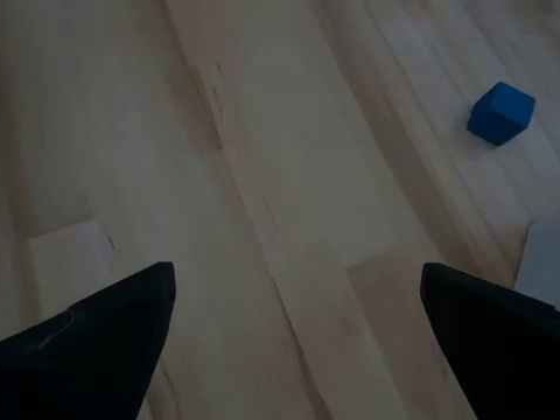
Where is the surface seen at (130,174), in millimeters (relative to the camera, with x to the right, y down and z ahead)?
(-99, -23, 245)

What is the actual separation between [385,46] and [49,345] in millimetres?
326

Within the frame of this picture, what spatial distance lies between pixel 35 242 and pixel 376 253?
0.705 ft

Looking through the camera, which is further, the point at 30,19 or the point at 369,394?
the point at 30,19

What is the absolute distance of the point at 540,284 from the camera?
0.806 ft

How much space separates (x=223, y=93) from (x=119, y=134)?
0.259 ft

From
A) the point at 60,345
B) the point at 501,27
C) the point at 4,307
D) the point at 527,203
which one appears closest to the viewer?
the point at 60,345

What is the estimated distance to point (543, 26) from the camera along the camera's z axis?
14.02 inches

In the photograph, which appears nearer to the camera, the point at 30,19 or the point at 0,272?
the point at 0,272

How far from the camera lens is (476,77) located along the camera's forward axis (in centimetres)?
32.2

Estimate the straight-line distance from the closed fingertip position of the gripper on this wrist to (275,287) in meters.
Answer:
0.132

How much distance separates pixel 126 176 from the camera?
244 millimetres

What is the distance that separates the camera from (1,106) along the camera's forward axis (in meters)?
0.245

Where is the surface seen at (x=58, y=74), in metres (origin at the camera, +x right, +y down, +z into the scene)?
(-0.155, -0.096, 0.259)

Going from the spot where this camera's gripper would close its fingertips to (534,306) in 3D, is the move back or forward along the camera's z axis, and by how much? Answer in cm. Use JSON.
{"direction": "back", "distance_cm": 3.2}

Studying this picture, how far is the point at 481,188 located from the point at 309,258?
0.477 feet

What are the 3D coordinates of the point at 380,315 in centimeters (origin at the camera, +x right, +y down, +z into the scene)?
(6.4, 6.7, 24.4)

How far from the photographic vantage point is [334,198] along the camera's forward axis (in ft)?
0.867

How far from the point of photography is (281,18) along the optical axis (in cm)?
30.8

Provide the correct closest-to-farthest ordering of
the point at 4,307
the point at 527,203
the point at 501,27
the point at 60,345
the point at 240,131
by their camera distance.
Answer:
1. the point at 60,345
2. the point at 4,307
3. the point at 240,131
4. the point at 527,203
5. the point at 501,27

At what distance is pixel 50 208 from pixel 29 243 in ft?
0.079

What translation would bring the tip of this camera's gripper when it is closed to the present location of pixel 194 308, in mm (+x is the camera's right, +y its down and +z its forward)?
(-58, 40, 116)

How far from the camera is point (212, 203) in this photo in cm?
24.8

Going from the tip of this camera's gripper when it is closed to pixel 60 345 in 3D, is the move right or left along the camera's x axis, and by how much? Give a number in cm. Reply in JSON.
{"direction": "left", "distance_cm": 4.2}

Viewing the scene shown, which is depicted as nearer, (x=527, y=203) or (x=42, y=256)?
(x=42, y=256)

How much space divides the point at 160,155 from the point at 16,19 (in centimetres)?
15.2

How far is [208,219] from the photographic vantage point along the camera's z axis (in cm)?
24.4
